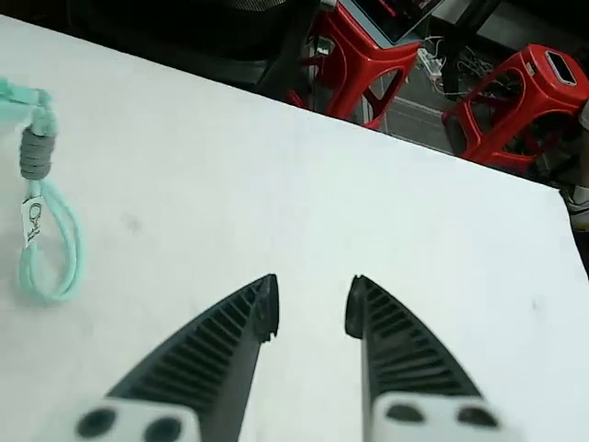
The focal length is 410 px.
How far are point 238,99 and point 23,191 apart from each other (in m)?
0.224

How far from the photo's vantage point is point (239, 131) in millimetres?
429

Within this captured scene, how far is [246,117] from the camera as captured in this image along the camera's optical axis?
0.442m

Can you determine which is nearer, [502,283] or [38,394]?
[38,394]

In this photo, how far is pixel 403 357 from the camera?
9.4cm

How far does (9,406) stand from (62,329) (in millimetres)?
53

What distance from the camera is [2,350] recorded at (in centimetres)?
26.2

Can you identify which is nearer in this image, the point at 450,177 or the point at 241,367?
the point at 241,367

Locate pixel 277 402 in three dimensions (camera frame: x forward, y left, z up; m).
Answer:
(0.303, 0.020, -0.132)

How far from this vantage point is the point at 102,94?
1.291ft

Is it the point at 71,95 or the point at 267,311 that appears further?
the point at 71,95

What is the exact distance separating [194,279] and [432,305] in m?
0.223

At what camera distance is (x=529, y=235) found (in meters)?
0.503

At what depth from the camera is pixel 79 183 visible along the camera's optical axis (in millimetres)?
339

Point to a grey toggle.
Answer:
[36,152]

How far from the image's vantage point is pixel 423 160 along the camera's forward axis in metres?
0.508

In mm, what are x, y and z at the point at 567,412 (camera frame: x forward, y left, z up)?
(390, -248, -180)

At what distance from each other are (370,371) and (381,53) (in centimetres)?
119.8
